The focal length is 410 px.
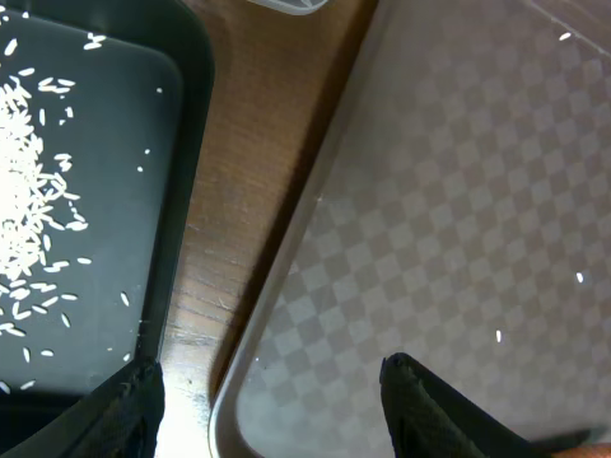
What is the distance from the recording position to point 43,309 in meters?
0.170

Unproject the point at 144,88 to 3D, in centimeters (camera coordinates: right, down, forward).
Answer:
(-6.9, -6.0, 17.1)

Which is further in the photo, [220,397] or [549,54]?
[549,54]

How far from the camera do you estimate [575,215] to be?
0.250 meters

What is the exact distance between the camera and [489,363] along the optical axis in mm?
248

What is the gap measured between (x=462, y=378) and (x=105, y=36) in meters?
0.251

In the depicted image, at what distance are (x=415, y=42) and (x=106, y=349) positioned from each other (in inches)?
8.12

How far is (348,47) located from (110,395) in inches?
7.08

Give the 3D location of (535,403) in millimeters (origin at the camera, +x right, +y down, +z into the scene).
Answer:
(139, 107, 262)

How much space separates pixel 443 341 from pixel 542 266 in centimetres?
7.3

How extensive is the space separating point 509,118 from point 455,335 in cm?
12.0

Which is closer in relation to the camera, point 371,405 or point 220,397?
point 220,397

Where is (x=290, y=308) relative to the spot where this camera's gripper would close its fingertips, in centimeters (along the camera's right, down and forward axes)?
(0.2, 0.6, 11.1)

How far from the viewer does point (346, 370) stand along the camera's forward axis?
8.67 inches

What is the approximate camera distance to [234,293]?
19.8 centimetres

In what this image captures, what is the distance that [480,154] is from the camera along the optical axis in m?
0.225

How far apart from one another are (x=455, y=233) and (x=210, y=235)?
129 mm

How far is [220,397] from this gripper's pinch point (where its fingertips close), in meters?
0.122

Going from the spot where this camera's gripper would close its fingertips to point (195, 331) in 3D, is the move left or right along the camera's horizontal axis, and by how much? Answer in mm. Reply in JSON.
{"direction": "left", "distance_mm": 44}

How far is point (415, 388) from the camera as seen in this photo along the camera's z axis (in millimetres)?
76

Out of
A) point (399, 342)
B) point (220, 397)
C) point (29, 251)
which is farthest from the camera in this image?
point (399, 342)

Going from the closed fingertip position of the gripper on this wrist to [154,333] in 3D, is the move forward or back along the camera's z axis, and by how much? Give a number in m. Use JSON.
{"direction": "forward", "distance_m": 0.093}

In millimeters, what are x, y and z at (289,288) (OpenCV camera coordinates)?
(-8, 29, 204)

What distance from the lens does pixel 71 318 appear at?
0.175m

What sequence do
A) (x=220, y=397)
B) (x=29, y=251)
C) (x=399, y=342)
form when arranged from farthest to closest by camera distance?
(x=399, y=342)
(x=220, y=397)
(x=29, y=251)

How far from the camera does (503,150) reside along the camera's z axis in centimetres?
22.9
